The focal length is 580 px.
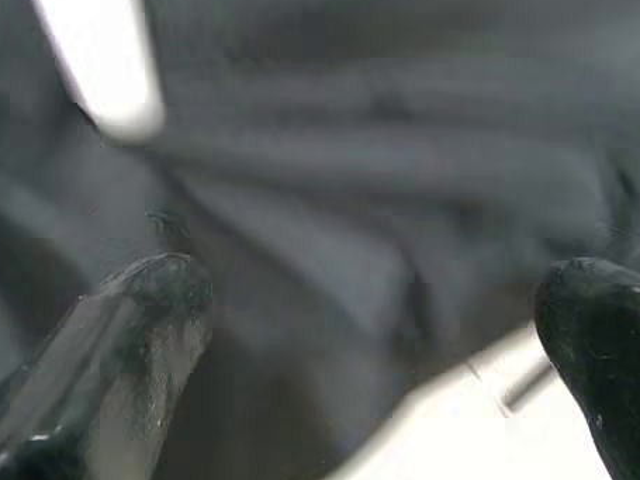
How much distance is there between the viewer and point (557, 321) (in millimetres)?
95

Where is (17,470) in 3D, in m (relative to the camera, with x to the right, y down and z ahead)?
(-0.029, 0.022, 0.056)

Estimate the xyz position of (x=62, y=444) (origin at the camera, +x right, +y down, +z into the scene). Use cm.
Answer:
(-2.6, 2.1, 5.9)

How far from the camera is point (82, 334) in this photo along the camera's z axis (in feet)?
0.227

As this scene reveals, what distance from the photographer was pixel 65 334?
7.1cm

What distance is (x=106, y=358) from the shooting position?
0.066m

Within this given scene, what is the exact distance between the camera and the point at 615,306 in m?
0.078

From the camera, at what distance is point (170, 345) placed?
3.31 inches

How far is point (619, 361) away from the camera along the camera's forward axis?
3.00 inches

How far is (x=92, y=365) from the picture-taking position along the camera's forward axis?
0.213 feet

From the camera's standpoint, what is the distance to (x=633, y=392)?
7.4 centimetres

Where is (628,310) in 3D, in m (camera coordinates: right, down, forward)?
(0.041, 0.009, 0.075)
